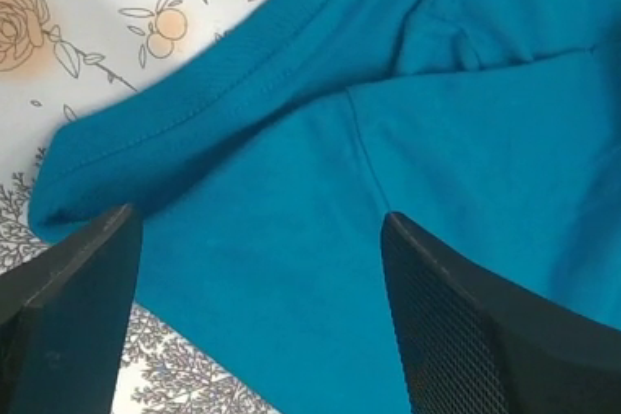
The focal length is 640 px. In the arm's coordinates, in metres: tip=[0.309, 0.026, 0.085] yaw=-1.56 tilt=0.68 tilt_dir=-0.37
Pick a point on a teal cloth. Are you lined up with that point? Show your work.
Teal cloth: at (460, 67)
Where the gripper would land, going straight down: (199, 152)
Gap right in the image ≈ 0.096 m
Gap up in the image ≈ 0.025 m
Image right, in the arm's axes = (cos(yaw), sin(yaw)) = (cos(-1.56), sin(-1.56)) = (0.011, -1.000)
Image up, in the arm's axes = (-sin(yaw), cos(yaw)) = (1.000, 0.011)
Move = gap right × image right + gap up × image up = 0.096 × (0.011, -1.000) + 0.025 × (1.000, 0.011) = (0.026, -0.096) m
Target = tip + move = (0.309, 0.026) + (0.026, -0.096) = (0.335, -0.070) m
Length of the move = √(0.026² + (-0.096)²) = 0.099 m
Lined up (within 0.02 m)? 0.099 ≥ 0.02, so no
